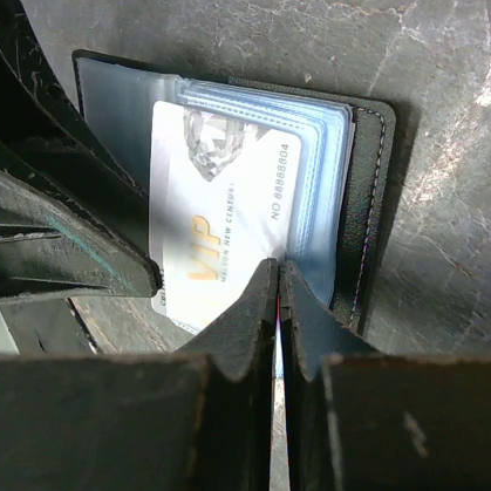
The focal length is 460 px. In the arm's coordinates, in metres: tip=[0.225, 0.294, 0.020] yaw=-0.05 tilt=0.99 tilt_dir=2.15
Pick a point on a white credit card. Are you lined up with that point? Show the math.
White credit card: at (218, 220)
Where the gripper would land if it went straight down: (299, 263)
Error right in the image ≈ -0.022 m
Error up in the image ≈ 0.015 m
Image right, in the arm's axes = (cos(yaw), sin(yaw)) = (cos(-0.05), sin(-0.05)) = (0.999, -0.050)
Image up, in the arm's axes = (-sin(yaw), cos(yaw)) = (0.050, 0.999)
Move = error right × image right + error up × image up = -0.022 × (0.999, -0.050) + 0.015 × (0.050, 0.999) = (-0.021, 0.016) m
New position = tip + move = (0.225, 0.294) + (-0.021, 0.016) = (0.204, 0.310) m
Length of the move = √((-0.021)² + 0.016²) = 0.026 m
Lined up (within 0.02 m)? 0.026 ≥ 0.02, so no
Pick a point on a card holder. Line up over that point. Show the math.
Card holder: at (362, 209)
Where the gripper would land if it went straight down: (299, 263)
Error right in the image ≈ 0.028 m
Error up in the image ≈ 0.021 m
Image right, in the arm's axes = (cos(yaw), sin(yaw)) = (cos(-0.05), sin(-0.05)) = (0.999, -0.050)
Image up, in the arm's axes = (-sin(yaw), cos(yaw)) = (0.050, 0.999)
Move = error right × image right + error up × image up = 0.028 × (0.999, -0.050) + 0.021 × (0.050, 0.999) = (0.029, 0.020) m
New position = tip + move = (0.225, 0.294) + (0.029, 0.020) = (0.254, 0.314) m
Length of the move = √(0.029² + 0.020²) = 0.035 m
Lined up already (within 0.02 m)? 0.035 ≥ 0.02, so no
